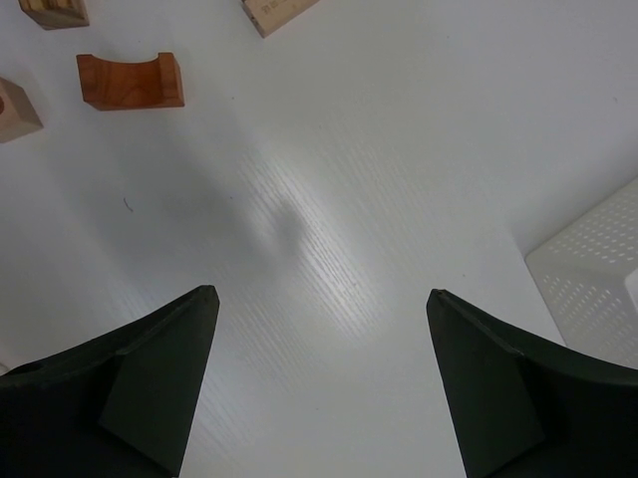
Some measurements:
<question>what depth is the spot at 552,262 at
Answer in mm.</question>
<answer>334</answer>
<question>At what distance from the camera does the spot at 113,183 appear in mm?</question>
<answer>287</answer>
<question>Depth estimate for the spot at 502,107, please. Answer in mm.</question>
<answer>342</answer>
